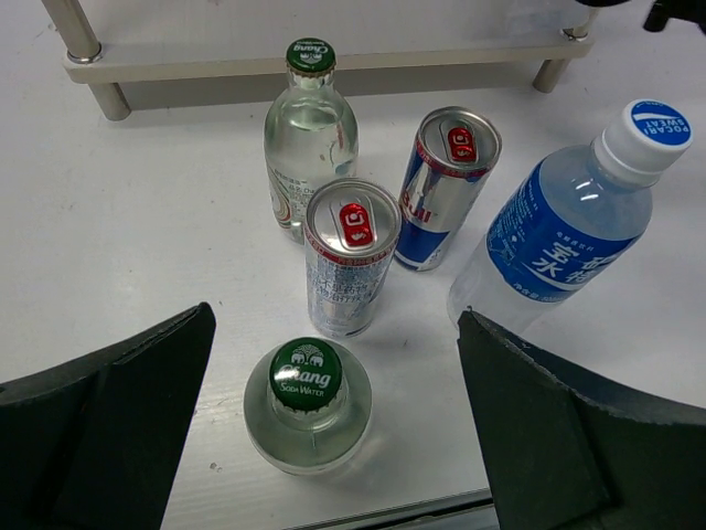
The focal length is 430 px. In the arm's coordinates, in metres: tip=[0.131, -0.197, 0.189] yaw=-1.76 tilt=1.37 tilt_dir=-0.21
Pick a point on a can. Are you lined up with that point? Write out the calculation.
Can: pixel (457, 148)
Where the gripper would land, going straight down: (331, 334)
Gap right in the picture ≈ 0.074 m
Gap up in the picture ≈ 0.131 m
Picture right, in the arm's axes = (cos(yaw), sin(yaw)) = (cos(-1.76), sin(-1.76)) = (-0.188, -0.982)
Picture up, in the arm's axes = (-sin(yaw), cos(yaw)) = (0.982, -0.188)
Move = gap right × picture right + gap up × picture up = 0.074 × (-0.188, -0.982) + 0.131 × (0.982, -0.188) = (0.115, -0.097) m
New position = tip + move = (0.131, -0.197) + (0.115, -0.097) = (0.246, -0.294) m
Distance to move = √(0.115² + (-0.097)²) = 0.150 m
Lined up (within 0.02 m)? 0.150 ≥ 0.02, so no
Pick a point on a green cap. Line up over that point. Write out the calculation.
Green cap: pixel (305, 369)
Where the gripper would land, going straight down: (331, 334)
Gap right in the picture ≈ -0.010 m
Gap up in the picture ≈ -0.014 m
Picture right, in the arm's axes = (cos(yaw), sin(yaw)) = (cos(-1.76), sin(-1.76)) = (-0.188, -0.982)
Picture up, in the arm's axes = (-sin(yaw), cos(yaw)) = (0.982, -0.188)
Move = gap right × picture right + gap up × picture up = -0.010 × (-0.188, -0.982) + (-0.014) × (0.982, -0.188) = (-0.012, 0.012) m
New position = tip + move = (0.131, -0.197) + (-0.012, 0.012) = (0.119, -0.185) m
Distance to move = √((-0.012)² + 0.012²) = 0.017 m
Lined up before moving (within 0.02 m)? 0.017 < 0.02, so yes
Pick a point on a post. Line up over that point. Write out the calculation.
Post: pixel (82, 46)
Where the gripper would land, going straight down: (331, 334)
Gap right in the picture ≈ -0.211 m
Gap up in the picture ≈ 0.271 m
Picture right, in the arm's axes = (cos(yaw), sin(yaw)) = (cos(-1.76), sin(-1.76)) = (-0.188, -0.982)
Picture up, in the arm's axes = (-sin(yaw), cos(yaw)) = (0.982, -0.188)
Move = gap right × picture right + gap up × picture up = -0.211 × (-0.188, -0.982) + 0.271 × (0.982, -0.188) = (0.306, 0.156) m
New position = tip + move = (0.131, -0.197) + (0.306, 0.156) = (0.437, -0.041) m
Distance to move = √(0.306² + 0.156²) = 0.343 m
Lined up before moving (within 0.02 m)? 0.343 ≥ 0.02, so no
